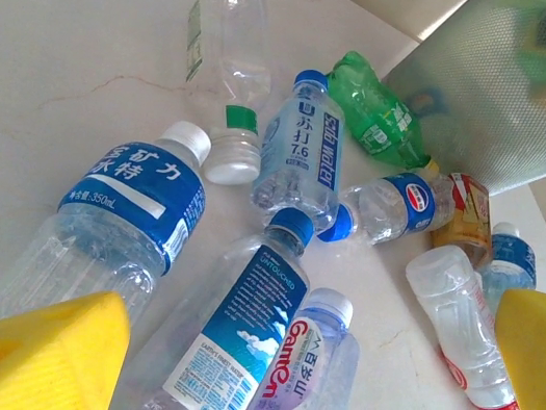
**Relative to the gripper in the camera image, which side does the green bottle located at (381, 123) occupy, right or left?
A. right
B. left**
A

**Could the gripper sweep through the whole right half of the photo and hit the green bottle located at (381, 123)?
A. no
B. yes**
B

